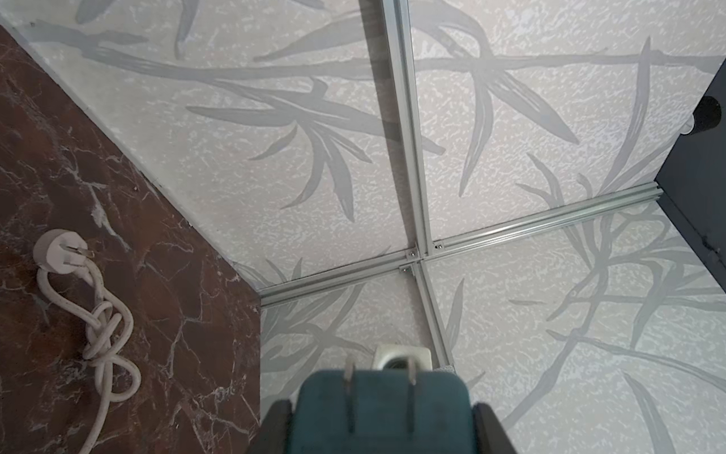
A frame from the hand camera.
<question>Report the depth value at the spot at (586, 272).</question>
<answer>That's 79.4 cm.</answer>
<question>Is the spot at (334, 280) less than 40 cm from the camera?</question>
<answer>no</answer>
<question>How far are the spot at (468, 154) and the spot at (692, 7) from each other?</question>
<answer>roughly 38.6 cm</answer>
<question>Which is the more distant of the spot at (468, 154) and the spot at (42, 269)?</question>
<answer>I think the spot at (468, 154).</answer>
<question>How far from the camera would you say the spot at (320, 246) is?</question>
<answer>It's 83.6 cm away.</answer>
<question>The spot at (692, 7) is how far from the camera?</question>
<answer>Its depth is about 51.8 cm.</answer>
